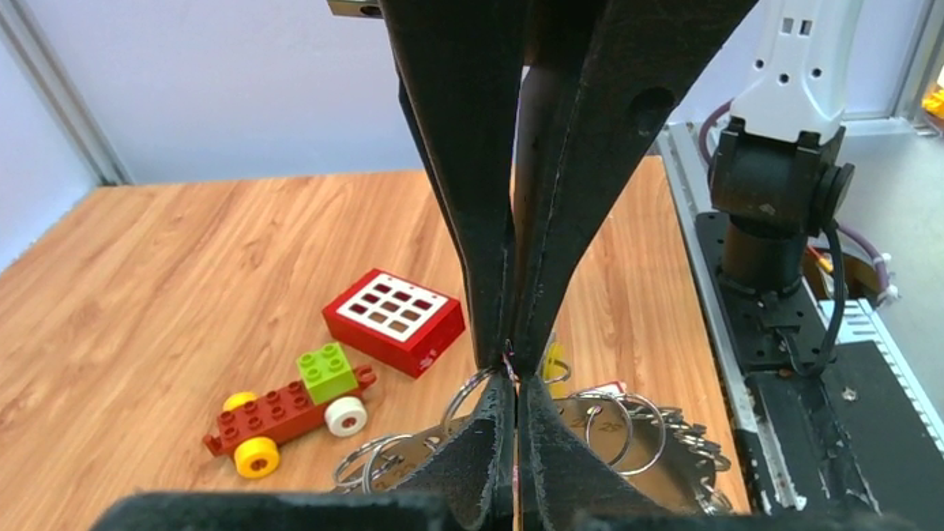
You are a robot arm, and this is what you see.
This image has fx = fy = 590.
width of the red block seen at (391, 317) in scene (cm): 6.9
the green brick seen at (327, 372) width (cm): 3.2
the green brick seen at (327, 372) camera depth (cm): 40.5
